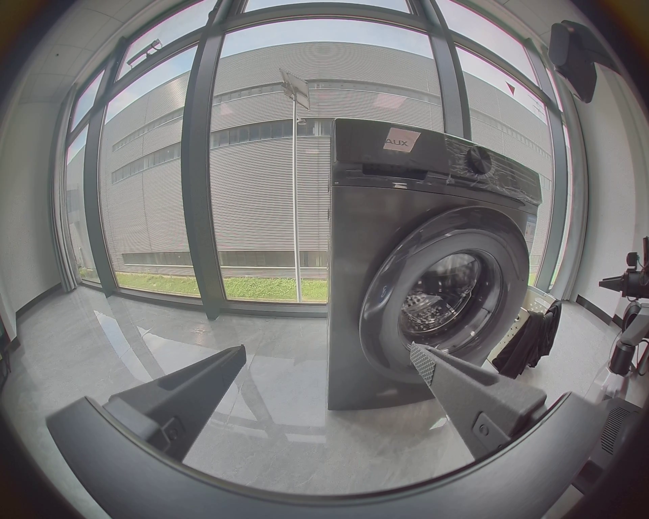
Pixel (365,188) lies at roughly 11.0 inches from the camera.
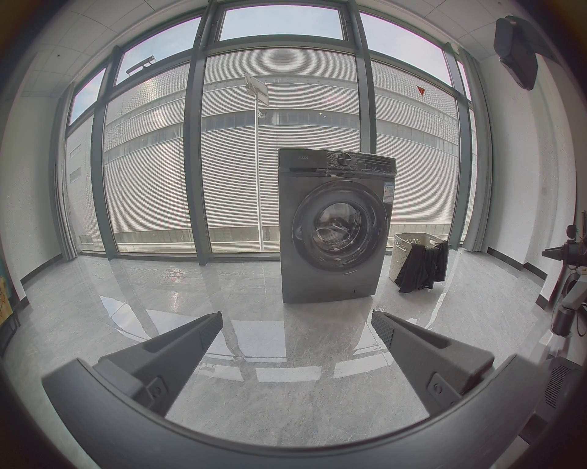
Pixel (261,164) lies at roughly 49.0 inches from the camera.
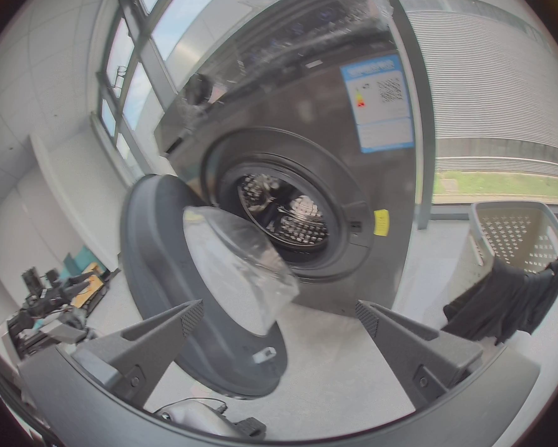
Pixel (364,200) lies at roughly 9.1 inches from the camera.
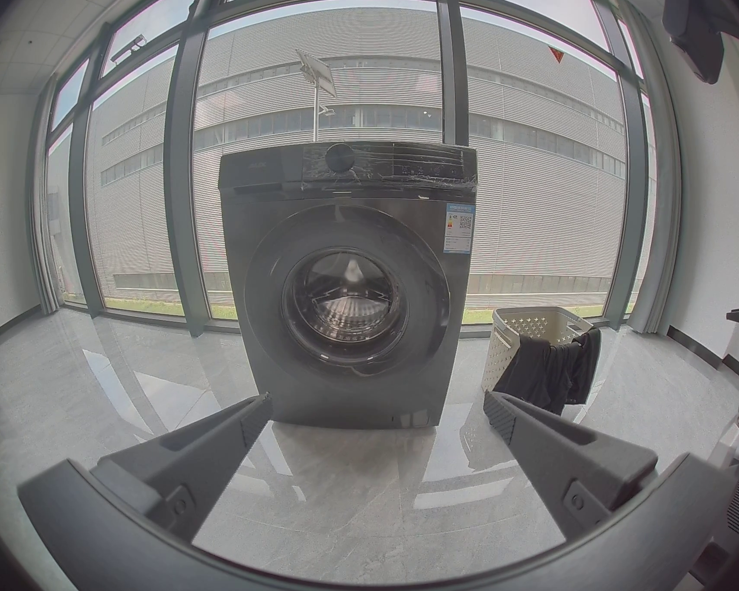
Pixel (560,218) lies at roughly 40.9 inches from the camera.
